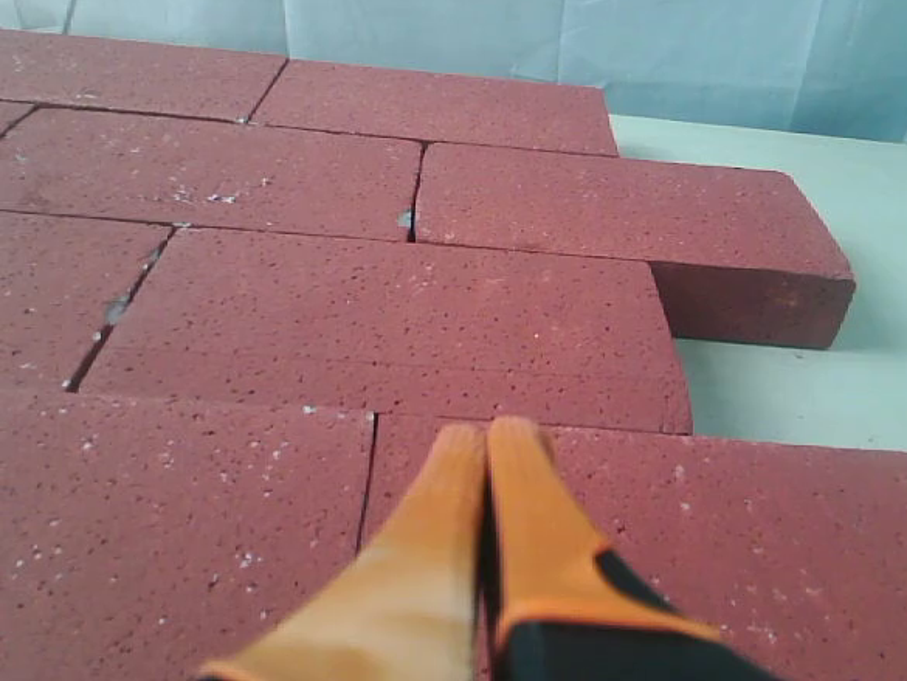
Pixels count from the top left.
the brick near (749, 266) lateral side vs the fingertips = right
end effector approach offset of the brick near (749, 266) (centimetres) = 28
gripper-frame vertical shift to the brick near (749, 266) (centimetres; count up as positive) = -6
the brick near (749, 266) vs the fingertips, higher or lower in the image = higher
